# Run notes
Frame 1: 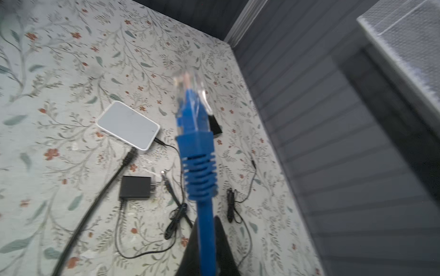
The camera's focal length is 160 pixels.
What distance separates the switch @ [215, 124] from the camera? 0.445 m
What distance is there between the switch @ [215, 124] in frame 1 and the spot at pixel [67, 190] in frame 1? 0.326 m
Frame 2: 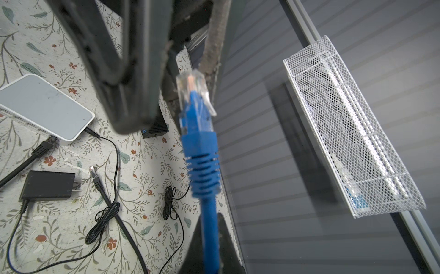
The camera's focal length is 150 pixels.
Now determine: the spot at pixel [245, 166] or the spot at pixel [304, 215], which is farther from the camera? The spot at pixel [245, 166]
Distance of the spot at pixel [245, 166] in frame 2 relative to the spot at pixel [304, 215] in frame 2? 0.230 m
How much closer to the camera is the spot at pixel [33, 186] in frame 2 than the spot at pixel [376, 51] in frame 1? 0.224 m
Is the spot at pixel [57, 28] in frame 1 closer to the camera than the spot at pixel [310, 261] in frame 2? Yes
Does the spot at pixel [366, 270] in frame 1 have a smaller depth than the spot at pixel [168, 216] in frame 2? No
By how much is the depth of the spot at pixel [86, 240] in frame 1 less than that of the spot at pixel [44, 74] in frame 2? 0.056 m
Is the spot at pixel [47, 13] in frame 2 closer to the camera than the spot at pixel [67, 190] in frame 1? No
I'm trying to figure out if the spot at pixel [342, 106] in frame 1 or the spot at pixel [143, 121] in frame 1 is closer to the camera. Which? The spot at pixel [143, 121] in frame 1
